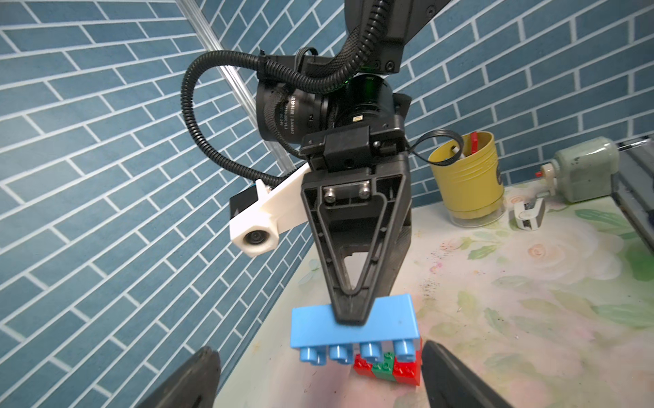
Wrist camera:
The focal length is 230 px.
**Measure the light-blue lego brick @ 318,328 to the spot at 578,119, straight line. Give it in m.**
0.655 meters

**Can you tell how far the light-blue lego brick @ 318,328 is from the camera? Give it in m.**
0.112 meters

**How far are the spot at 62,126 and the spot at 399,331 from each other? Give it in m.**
0.642 meters

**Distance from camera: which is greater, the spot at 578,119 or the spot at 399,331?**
the spot at 578,119

